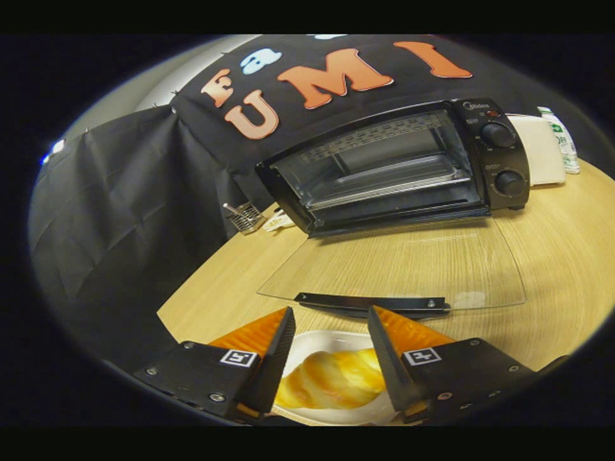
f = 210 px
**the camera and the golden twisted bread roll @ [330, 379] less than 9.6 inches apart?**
Yes.

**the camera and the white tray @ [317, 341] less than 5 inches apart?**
No.

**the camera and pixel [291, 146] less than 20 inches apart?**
Yes.

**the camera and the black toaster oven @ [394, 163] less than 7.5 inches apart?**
No.

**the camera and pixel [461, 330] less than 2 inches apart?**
No.

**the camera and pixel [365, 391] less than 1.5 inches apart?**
No.

